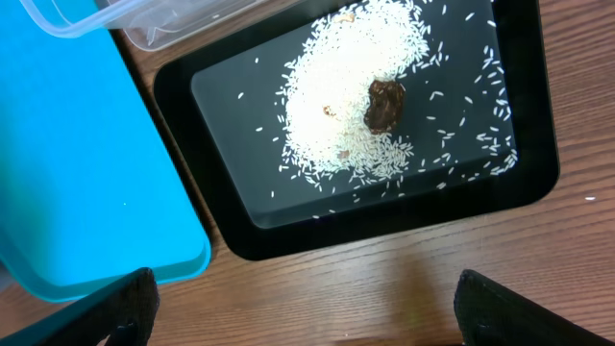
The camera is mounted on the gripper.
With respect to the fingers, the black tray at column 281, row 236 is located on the left.
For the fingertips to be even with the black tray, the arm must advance nineteen centimetres.
